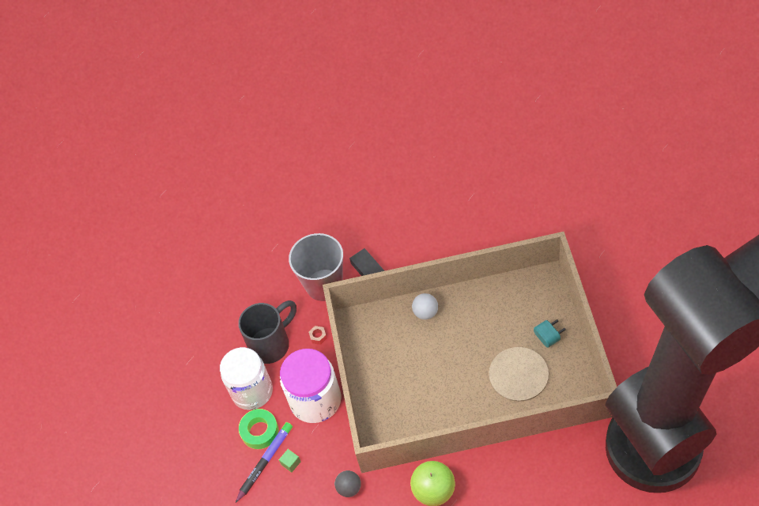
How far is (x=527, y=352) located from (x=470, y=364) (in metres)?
0.094

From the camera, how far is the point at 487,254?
73.10 inches

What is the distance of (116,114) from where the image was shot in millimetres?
2196

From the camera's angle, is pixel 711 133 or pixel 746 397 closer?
pixel 746 397

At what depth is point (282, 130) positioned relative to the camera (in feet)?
6.992

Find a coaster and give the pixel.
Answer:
(519, 374)

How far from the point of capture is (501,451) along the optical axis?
1746 mm

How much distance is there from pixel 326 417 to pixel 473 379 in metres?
0.239

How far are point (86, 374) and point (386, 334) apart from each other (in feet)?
1.642

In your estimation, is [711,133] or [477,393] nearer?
[477,393]

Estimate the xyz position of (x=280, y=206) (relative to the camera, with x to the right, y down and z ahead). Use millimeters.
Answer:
(-176, -82, 2038)

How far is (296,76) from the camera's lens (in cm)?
219.9

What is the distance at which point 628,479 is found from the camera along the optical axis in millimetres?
1680

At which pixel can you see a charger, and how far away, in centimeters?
(548, 333), 181.9 centimeters

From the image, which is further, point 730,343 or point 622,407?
point 622,407

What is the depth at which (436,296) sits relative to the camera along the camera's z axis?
1901 mm

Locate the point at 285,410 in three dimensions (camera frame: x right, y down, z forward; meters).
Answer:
(-0.149, 0.251, 1.822)

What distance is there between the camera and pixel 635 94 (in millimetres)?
2087

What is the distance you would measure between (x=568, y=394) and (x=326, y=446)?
384mm
